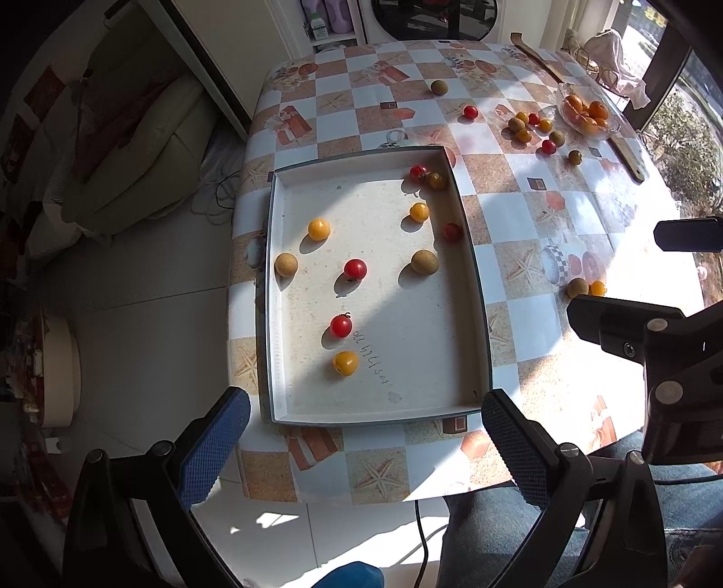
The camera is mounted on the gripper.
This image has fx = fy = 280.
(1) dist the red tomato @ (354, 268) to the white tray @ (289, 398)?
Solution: 15.2 centimetres
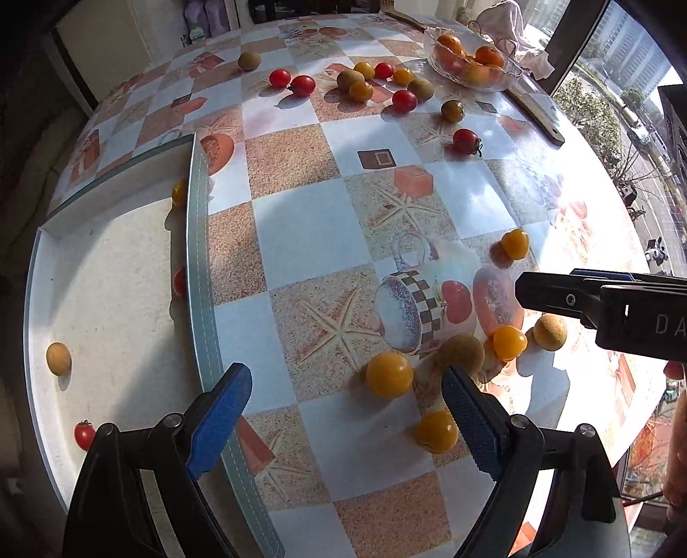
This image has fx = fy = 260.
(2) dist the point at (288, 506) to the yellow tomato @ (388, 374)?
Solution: 10.3 centimetres
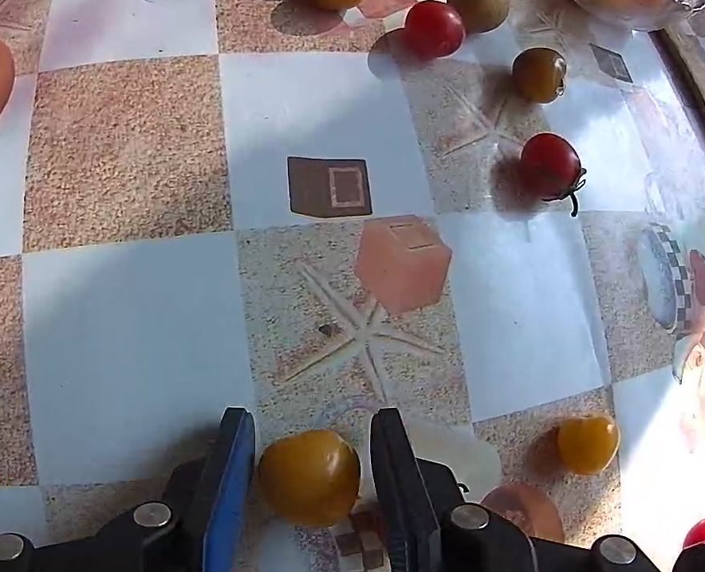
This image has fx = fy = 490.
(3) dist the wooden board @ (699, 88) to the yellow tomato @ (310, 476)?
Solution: 29.5 centimetres
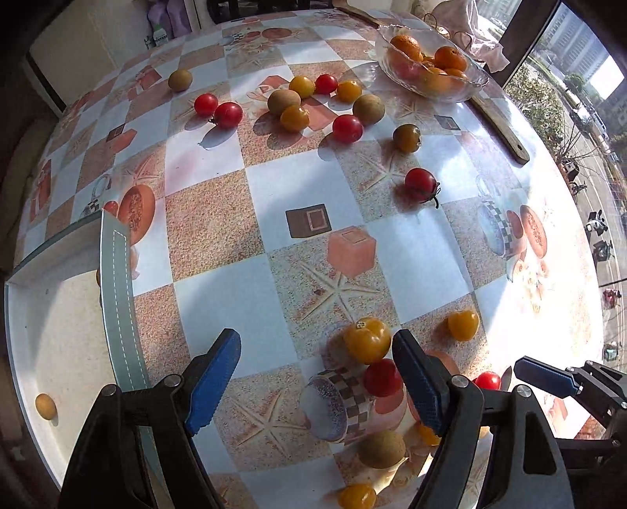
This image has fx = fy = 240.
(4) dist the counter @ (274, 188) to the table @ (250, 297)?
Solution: 7.2 centimetres
